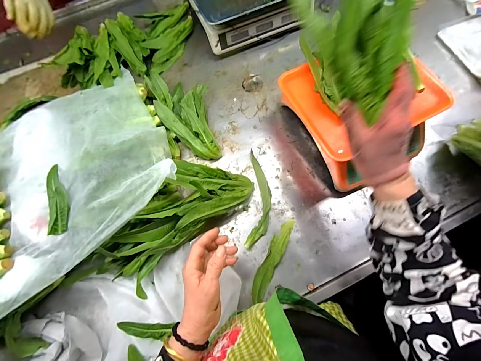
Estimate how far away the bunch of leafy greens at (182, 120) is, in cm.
57.3
